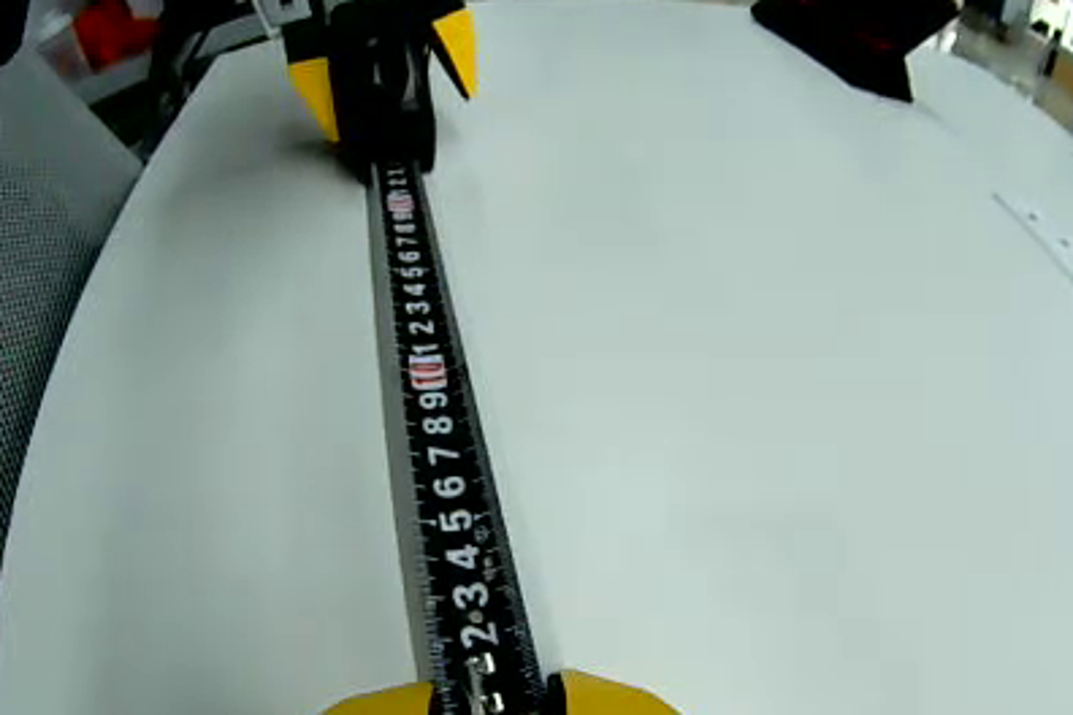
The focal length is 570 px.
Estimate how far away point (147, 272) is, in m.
0.23
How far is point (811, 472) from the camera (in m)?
0.16
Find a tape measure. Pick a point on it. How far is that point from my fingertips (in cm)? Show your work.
Where the fingertips would meet: at (514, 658), depth ≈ 12.5 cm
Tape measure: at (464, 586), depth ≈ 13.1 cm
Forward = object depth - fingertip depth = 13.1 - 12.5 = 0.6 cm
Right of the fingertips ≈ -1.2 cm
Down from the fingertips ≈ -1.7 cm
Distance = √(forward² + right² + down²) = √(0.6² + (-1.2)² + (-1.7)²) = 2.2 cm
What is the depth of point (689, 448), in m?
0.17
